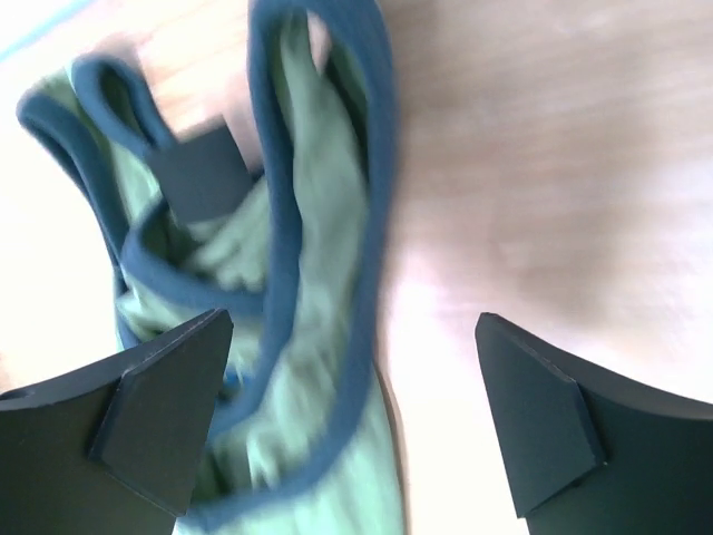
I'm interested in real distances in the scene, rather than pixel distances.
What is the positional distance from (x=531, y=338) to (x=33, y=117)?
25.6 centimetres

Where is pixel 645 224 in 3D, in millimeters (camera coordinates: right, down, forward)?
(89, -13, 134)

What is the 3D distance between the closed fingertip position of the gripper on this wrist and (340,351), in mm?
45

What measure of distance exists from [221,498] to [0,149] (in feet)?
0.968

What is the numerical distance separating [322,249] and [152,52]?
0.141m

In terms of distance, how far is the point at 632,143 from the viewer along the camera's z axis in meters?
0.130

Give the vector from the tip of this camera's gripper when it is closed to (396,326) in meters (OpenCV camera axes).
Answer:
(0.019, 0.008, 0.040)

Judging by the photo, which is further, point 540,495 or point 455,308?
point 455,308

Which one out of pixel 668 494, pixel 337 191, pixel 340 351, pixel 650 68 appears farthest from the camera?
pixel 340 351

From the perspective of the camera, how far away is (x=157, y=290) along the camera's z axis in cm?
20.4

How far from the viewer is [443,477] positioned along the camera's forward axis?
199mm

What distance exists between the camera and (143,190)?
9.56 inches

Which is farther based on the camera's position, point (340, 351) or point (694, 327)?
point (340, 351)

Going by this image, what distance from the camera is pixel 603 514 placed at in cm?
7.5

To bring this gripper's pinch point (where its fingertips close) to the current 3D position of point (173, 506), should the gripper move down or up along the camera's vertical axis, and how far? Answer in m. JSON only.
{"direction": "down", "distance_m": 0.041}

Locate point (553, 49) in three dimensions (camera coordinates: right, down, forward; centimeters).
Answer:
(6.0, -6.7, 13.3)

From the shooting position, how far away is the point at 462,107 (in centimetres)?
15.1

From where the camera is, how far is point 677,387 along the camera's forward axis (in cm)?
14.2

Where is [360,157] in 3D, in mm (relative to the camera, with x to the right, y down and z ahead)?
(1, -41, 165)

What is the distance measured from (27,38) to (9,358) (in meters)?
0.308

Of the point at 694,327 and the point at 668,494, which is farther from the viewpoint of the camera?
the point at 694,327

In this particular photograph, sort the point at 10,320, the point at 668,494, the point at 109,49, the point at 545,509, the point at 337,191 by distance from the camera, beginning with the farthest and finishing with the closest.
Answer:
the point at 10,320 > the point at 109,49 > the point at 337,191 > the point at 545,509 > the point at 668,494

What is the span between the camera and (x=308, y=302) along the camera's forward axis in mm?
184

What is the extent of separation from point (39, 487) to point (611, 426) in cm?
8.9

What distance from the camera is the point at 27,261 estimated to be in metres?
0.346

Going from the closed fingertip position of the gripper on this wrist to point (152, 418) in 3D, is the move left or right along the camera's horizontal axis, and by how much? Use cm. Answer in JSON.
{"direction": "left", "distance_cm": 4.2}

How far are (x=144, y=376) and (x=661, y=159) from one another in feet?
0.491
